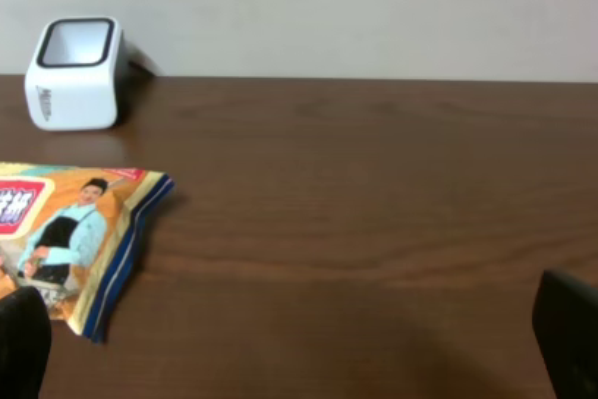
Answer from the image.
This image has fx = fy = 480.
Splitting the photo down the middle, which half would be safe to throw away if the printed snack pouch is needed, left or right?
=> right
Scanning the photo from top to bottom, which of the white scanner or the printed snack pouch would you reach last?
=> the printed snack pouch
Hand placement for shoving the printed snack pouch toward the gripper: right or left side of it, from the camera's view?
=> left
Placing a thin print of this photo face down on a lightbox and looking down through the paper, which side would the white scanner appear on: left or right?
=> right
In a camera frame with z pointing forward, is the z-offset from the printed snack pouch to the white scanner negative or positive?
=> positive
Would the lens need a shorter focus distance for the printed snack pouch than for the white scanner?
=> yes
